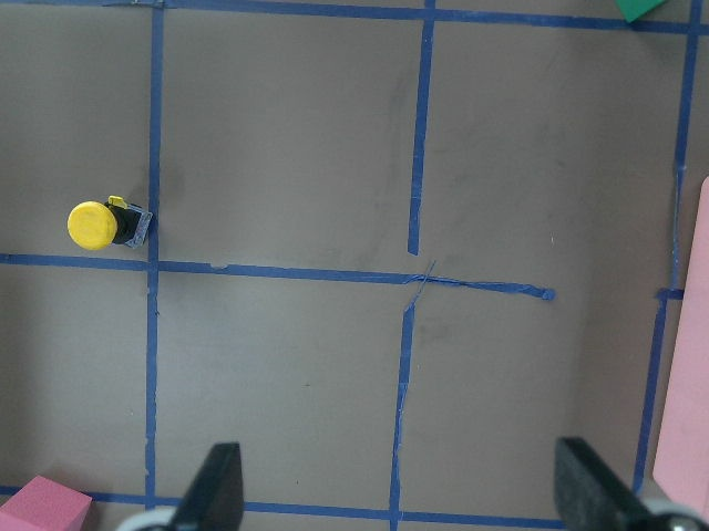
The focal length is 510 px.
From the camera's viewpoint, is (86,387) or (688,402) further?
(86,387)

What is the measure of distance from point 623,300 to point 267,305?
1.087 ft

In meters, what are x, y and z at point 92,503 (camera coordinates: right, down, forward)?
(-0.263, 0.236, 0.511)

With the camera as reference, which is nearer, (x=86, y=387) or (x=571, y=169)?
(x=571, y=169)

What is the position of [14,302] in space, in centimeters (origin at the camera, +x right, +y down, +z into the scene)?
(-32.5, 3.3, 48.9)

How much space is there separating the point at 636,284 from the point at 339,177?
0.29 metres

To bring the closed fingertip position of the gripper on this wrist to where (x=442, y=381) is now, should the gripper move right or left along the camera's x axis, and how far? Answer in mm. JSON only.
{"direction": "right", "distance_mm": 70}

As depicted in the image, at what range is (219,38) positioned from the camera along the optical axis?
45.6 cm

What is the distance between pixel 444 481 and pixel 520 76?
1.267ft

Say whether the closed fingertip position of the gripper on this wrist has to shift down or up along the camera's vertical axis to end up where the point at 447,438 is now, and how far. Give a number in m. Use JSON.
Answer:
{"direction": "down", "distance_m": 0.108}

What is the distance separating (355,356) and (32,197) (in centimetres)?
33.5

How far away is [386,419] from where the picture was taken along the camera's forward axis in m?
0.50

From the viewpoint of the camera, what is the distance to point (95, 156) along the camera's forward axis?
0.47 m

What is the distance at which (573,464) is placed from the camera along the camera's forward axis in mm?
133

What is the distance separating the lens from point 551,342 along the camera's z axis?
483 mm

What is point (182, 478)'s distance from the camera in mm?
507

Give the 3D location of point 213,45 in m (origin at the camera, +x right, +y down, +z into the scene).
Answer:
(-0.127, -0.198, 0.457)

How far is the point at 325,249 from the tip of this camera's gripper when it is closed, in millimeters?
328

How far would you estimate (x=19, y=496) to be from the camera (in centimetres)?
47.5

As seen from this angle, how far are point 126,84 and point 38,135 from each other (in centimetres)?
9.6

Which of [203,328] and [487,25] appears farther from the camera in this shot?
[203,328]

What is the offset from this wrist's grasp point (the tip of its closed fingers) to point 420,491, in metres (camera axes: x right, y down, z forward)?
(0.051, 0.162, 0.343)

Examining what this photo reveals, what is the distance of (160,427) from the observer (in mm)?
501

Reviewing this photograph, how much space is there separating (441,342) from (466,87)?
0.765 feet

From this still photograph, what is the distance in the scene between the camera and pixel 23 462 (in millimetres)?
509
